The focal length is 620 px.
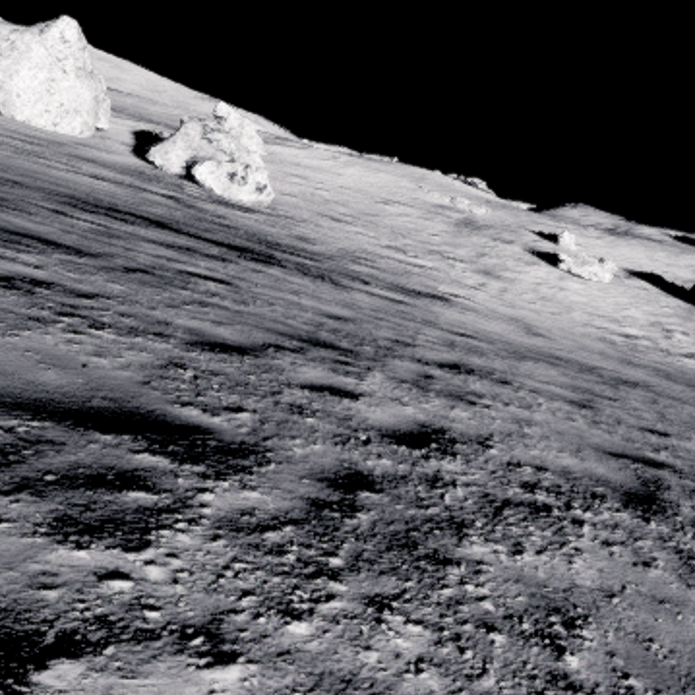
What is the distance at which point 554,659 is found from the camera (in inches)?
105

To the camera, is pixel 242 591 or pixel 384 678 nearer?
pixel 384 678

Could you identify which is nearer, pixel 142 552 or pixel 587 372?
pixel 142 552

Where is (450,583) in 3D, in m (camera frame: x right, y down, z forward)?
(0.51, 1.13, 3.03)

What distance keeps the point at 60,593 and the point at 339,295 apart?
11074 millimetres

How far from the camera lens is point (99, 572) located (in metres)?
2.40

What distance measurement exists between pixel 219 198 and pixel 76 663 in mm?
23770

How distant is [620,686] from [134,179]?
22079 mm

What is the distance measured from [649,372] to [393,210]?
843 inches

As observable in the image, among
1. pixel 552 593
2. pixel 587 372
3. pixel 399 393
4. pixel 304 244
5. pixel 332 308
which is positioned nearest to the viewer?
pixel 552 593

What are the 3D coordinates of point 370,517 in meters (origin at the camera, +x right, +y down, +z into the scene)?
(0.15, 0.92, 3.48)

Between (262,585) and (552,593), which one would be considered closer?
(262,585)

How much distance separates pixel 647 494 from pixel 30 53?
29.0 metres

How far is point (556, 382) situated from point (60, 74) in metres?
25.3

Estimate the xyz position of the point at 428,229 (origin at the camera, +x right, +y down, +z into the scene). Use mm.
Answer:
(4893, -6999, 35709)

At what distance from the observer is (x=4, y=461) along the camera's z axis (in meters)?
2.96

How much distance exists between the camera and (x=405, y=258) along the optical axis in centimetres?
2772

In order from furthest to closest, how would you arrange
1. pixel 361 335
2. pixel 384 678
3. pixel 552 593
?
pixel 361 335
pixel 552 593
pixel 384 678

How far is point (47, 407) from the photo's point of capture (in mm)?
3655

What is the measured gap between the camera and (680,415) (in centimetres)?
1166

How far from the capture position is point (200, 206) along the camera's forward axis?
69.2 feet

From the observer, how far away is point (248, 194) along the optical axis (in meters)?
24.9

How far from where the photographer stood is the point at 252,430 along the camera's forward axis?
167 inches
